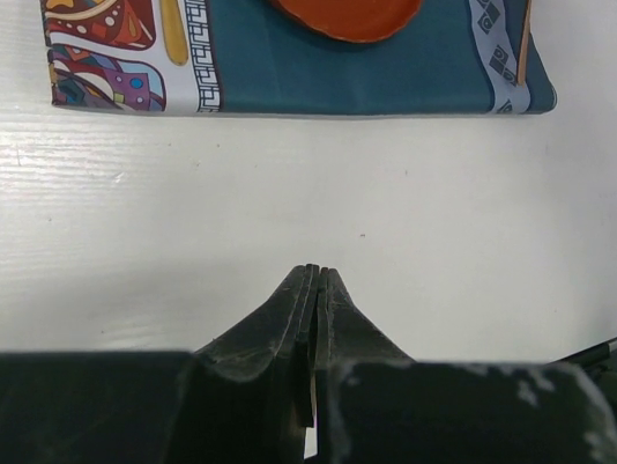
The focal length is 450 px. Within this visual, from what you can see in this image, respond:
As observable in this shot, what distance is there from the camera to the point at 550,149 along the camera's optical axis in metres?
0.431

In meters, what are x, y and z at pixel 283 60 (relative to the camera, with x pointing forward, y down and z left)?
(0.282, -0.107, 0.015)

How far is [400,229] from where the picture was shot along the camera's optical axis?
0.339 m

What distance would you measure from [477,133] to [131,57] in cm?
27.8

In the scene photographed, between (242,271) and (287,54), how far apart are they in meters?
0.138

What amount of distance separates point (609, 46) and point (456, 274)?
0.347 meters

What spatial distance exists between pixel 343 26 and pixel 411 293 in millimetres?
200

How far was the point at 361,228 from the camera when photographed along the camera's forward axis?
0.321 m

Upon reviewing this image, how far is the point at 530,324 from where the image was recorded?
42.1cm

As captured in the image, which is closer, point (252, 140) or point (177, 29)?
point (177, 29)

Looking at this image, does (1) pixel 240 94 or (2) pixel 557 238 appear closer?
(1) pixel 240 94

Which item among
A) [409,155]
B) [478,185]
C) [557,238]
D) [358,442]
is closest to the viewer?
[358,442]

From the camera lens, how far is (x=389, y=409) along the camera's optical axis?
0.031 meters

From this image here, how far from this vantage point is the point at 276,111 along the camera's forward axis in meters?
0.279

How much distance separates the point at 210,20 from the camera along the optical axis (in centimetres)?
26.0

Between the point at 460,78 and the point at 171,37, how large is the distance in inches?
8.95

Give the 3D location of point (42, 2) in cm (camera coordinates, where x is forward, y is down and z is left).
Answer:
(22.0, -11.0, 12.8)

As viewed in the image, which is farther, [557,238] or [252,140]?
[557,238]

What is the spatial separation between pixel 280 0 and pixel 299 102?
6.0 centimetres

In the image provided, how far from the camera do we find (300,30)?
0.953 ft

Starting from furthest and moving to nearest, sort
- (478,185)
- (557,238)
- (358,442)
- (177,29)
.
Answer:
(557,238) > (478,185) > (177,29) > (358,442)

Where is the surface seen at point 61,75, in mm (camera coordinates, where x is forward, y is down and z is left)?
(213, -72, 114)

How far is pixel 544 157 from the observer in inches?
16.82
